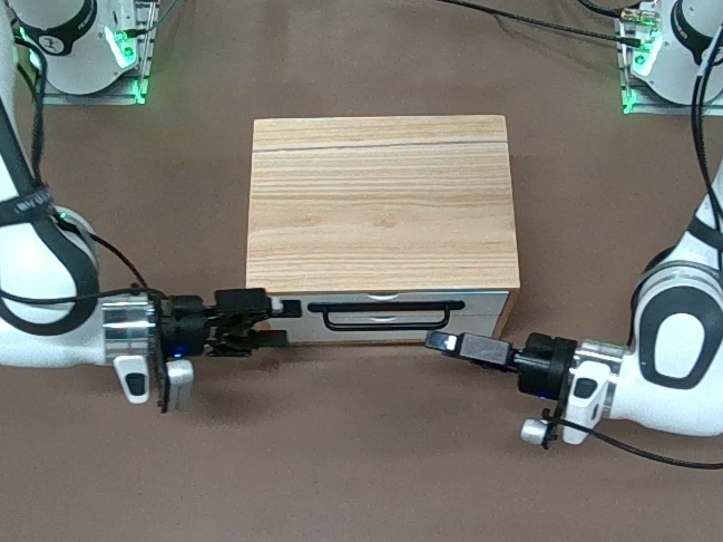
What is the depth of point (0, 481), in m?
1.056
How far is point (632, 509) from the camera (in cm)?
103.9
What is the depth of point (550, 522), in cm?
103.2
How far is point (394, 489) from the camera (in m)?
1.049
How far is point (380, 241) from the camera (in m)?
0.937
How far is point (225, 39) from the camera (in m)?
1.308
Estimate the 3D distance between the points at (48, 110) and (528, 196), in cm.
84.0
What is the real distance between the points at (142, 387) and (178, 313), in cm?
9.8
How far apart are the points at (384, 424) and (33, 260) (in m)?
0.561
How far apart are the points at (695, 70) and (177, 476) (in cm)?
105.0
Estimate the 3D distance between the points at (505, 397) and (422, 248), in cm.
29.0
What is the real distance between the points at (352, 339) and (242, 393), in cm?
18.5
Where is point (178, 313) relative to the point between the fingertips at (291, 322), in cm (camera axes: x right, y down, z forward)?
-12.0, -0.7, -8.3
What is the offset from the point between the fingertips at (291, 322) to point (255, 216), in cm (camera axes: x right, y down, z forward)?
-5.0, -14.0, 3.2
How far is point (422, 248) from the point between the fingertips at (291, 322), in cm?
19.4
